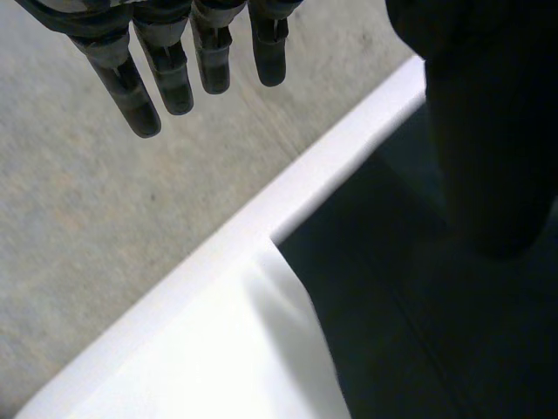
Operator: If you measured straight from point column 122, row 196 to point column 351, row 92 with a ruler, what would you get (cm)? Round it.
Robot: 39
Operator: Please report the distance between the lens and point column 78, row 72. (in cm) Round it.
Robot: 44
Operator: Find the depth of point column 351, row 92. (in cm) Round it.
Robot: 56
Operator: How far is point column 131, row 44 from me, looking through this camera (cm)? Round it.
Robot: 45
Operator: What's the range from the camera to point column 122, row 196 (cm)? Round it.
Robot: 47
